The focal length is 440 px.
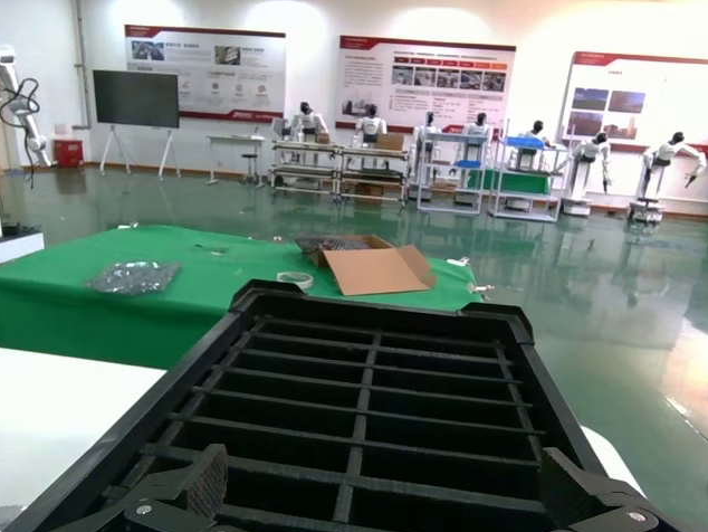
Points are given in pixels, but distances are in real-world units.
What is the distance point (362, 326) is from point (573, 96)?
21.473 feet

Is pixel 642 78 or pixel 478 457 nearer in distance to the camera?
pixel 478 457

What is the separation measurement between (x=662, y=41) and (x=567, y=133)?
1.54 meters

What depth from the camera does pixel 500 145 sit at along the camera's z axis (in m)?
5.89

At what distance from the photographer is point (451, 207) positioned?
6088 mm

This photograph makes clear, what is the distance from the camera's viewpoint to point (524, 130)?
6076mm

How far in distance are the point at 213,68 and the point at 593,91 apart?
5.27 m

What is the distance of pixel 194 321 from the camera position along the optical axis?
825 mm

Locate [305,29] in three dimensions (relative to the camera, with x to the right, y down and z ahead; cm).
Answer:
(-68.3, -332.3, 614.8)

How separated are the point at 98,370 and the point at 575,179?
6374 mm

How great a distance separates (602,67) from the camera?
5722 millimetres

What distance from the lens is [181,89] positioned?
6.43 meters

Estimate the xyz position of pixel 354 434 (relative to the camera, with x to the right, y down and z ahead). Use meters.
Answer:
(0.000, 0.133, 0.345)

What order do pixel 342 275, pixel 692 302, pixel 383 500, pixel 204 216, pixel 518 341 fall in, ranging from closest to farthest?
1. pixel 383 500
2. pixel 518 341
3. pixel 342 275
4. pixel 692 302
5. pixel 204 216

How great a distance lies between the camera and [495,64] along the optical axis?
5942mm

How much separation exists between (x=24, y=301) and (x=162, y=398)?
0.76 metres

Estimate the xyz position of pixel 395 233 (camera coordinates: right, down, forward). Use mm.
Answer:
(454, -357, 4765)

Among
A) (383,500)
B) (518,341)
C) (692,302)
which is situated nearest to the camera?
(383,500)

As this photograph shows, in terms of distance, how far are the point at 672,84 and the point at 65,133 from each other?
843.7 centimetres

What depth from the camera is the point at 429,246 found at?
443.6 cm

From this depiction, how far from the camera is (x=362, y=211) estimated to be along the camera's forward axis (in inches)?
220.52

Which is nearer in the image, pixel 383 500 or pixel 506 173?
pixel 383 500

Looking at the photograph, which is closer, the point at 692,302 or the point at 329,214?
the point at 692,302
